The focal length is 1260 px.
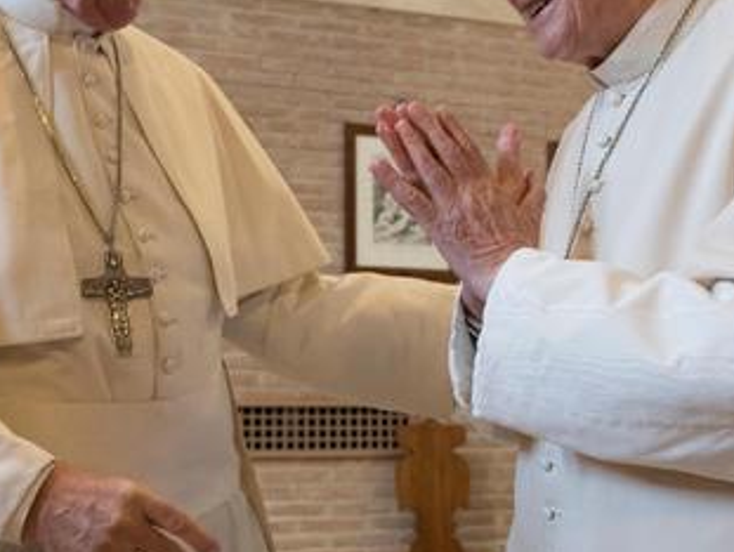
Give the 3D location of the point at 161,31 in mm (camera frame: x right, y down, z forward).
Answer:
(-1118, -1332, 6785)

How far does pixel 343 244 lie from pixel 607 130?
5.32 m

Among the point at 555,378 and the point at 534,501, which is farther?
the point at 534,501

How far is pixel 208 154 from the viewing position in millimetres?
2116

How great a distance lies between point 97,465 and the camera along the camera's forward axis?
1.73 metres

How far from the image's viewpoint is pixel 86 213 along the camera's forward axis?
1.85m

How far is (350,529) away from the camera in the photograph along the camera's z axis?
6960mm

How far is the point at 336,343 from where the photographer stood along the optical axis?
217 cm

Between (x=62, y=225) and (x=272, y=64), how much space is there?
538cm

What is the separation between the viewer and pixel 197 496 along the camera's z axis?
72.1 inches

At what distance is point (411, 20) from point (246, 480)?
5829mm

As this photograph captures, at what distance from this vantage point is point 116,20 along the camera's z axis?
1.98 meters

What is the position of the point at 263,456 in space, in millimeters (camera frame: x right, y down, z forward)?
(-558, 964, 6767)

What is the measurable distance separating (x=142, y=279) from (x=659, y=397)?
79 centimetres

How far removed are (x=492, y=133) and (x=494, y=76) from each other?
14.4 inches

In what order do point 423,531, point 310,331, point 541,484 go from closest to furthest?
point 541,484, point 310,331, point 423,531

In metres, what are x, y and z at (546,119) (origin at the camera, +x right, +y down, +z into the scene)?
(1.09, -0.96, 7.83)

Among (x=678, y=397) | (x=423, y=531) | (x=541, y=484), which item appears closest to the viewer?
(x=678, y=397)

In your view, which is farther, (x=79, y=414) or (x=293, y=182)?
(x=293, y=182)

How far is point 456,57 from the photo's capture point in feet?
24.9

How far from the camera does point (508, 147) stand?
1731 millimetres

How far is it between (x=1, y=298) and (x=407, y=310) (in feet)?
2.46

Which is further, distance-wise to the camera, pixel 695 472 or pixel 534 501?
pixel 534 501
